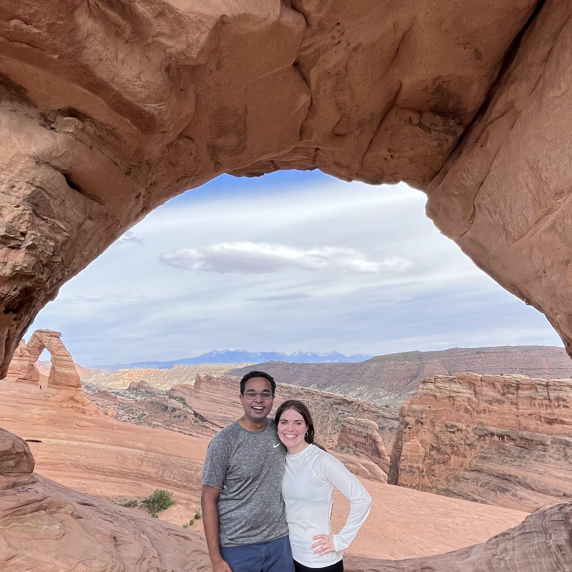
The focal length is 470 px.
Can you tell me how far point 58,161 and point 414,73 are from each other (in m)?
2.90

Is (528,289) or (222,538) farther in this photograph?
(528,289)

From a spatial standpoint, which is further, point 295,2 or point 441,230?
point 441,230

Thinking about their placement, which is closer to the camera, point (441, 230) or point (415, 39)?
point (415, 39)

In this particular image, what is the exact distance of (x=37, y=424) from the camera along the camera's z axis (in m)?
14.7

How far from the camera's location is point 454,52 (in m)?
4.02

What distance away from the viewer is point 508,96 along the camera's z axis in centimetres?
386

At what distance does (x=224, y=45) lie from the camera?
3.52m

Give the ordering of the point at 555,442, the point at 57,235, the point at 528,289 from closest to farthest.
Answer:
the point at 57,235 → the point at 528,289 → the point at 555,442

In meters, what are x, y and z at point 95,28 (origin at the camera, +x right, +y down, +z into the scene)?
(-1.15, -1.53, 3.16)

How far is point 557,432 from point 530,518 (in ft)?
54.3

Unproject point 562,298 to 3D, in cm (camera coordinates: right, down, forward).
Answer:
(218, 13, 369)

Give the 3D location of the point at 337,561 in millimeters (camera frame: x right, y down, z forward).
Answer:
(308, 1635, 2573)

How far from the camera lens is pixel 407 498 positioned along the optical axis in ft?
37.0

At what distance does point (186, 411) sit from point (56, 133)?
26.4m

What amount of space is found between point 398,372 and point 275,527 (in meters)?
69.0

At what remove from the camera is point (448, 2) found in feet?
12.2

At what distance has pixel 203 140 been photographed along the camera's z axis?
4459 millimetres

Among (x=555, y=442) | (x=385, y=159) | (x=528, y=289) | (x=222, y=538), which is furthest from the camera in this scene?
(x=555, y=442)

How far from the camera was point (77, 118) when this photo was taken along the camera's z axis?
140 inches

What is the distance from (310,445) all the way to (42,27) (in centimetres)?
298

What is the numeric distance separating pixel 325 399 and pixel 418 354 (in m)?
41.3

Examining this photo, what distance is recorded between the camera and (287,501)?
8.81ft
